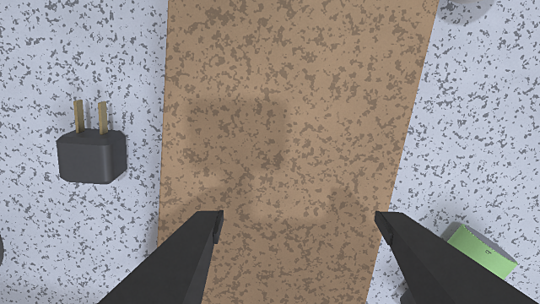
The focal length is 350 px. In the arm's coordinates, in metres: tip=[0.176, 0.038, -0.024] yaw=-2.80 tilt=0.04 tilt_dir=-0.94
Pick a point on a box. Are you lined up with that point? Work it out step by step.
Box: pixel (288, 138)
Going straight down, the gripper lands at: (290, 159)
Error right in the picture ≈ -0.001 m
Error up in the picture ≈ 0.011 m
Picture right, in the arm's axes = (cos(yaw), sin(yaw)) = (cos(-2.80), sin(-2.80)) = (-0.942, -0.335)
Picture up, in the arm's axes = (-sin(yaw), cos(yaw)) = (0.335, -0.942)
Move = error right · picture right + error up · picture up = -0.001 · (-0.942, -0.335) + 0.011 · (0.335, -0.942) = (0.005, -0.010) m
Target = tip + move = (0.176, 0.038) + (0.005, -0.010) = (0.181, 0.028) m
Length of the move = √(0.005² + (-0.010)²) = 0.011 m
Lined up (within 0.02 m)? 0.011 < 0.02, so yes
